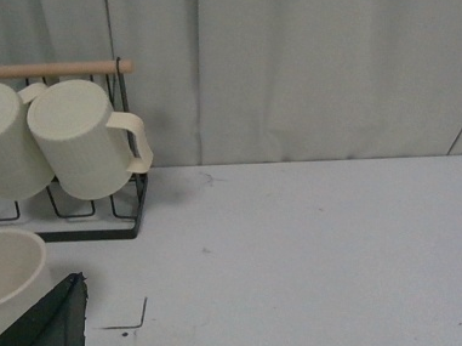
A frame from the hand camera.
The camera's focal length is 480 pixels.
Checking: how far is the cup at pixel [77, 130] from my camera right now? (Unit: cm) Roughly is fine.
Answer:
42 centimeters
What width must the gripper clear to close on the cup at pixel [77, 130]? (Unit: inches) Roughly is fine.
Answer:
3 inches
